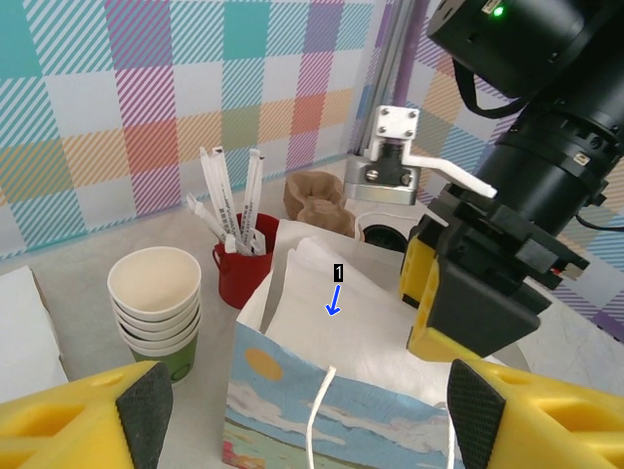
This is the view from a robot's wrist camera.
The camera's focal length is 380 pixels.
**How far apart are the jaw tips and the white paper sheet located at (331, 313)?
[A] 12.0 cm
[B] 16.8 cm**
B

